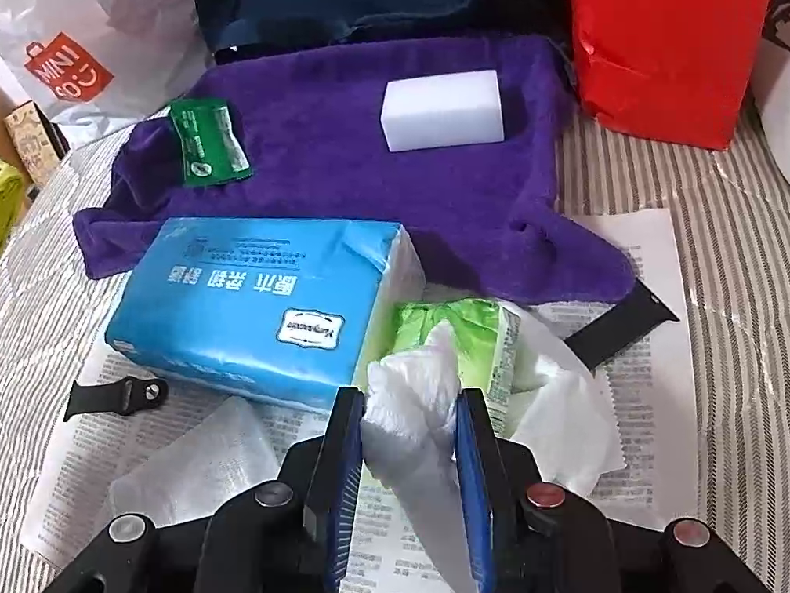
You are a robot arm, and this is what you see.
For the blue tissue pack and the white sponge, which is farther from the camera? white sponge
If I'm looking through this camera, how far away is the purple towel, in centimetres? Round it. 34
Is it the crumpled white tissue or the green sachet that's closer to the camera? crumpled white tissue
The white sponge: how long, in centimetres? Round it. 8
